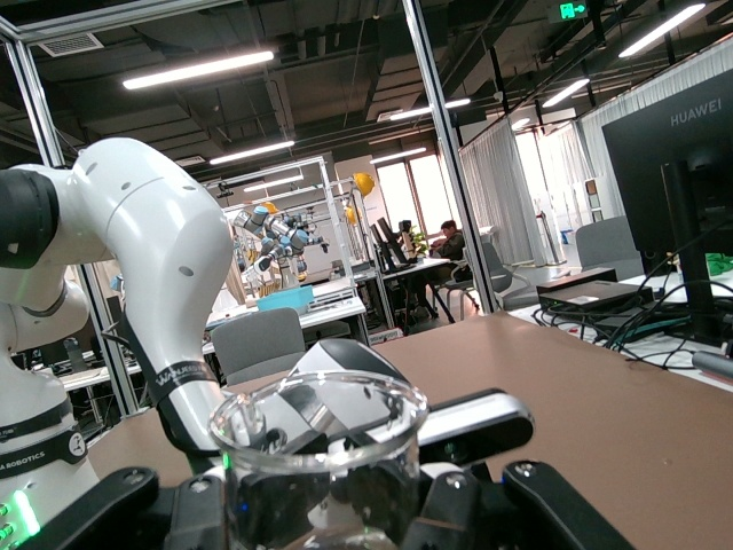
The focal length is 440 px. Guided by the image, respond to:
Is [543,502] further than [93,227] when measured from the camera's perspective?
No

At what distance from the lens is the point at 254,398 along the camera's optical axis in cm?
13.4

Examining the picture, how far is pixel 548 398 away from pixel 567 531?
0.707m

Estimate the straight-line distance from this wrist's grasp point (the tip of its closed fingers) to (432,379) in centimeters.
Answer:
81.6

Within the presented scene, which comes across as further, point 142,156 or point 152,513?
point 142,156

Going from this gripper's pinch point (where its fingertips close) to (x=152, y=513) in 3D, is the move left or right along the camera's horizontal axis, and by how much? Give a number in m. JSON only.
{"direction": "left", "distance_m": 0.038}

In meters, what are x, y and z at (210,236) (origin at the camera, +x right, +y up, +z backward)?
(-0.144, 0.037, -0.403)

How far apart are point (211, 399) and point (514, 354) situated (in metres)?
0.761

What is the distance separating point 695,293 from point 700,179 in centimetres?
21.3

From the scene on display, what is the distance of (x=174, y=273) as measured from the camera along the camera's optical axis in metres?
0.382

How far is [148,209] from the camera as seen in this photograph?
0.394 meters

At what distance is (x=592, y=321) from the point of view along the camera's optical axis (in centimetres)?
102.1

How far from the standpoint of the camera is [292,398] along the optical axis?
0.142 metres

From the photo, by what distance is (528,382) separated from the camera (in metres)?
0.807

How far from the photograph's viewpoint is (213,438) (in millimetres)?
110

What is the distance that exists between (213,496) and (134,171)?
1.282ft

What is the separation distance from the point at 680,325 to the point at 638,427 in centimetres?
40.1

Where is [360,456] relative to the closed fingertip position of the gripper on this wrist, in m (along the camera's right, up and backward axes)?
(0.009, 0.019, 0.064)

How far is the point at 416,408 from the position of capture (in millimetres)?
123

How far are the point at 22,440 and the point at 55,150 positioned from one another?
979 mm

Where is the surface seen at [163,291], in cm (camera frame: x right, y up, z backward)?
(-17.7, -1.3, -38.0)

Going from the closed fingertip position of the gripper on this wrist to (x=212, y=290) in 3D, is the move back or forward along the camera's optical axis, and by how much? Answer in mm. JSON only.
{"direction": "forward", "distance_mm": 247}

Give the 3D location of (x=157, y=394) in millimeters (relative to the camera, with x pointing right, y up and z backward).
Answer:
(-174, -97, -363)

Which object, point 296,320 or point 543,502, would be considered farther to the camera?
point 296,320

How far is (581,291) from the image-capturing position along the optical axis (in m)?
1.205

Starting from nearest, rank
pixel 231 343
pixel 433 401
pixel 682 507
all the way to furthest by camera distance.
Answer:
1. pixel 682 507
2. pixel 433 401
3. pixel 231 343

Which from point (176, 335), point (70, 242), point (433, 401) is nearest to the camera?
point (176, 335)
